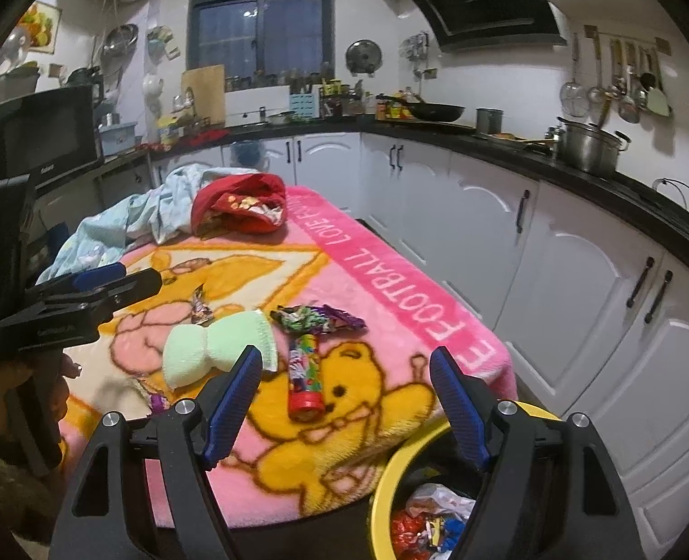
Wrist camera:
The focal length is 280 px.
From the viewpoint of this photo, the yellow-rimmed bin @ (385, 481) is 21.3 centimeters away.
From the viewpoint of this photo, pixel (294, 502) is 17.2 centimeters away.
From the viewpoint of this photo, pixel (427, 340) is 31.3 centimeters away.
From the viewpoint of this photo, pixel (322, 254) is 48.1 centimeters away.
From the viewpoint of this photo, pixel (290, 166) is 149.1 centimeters away.
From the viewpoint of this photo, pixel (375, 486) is 21.5 centimeters away.
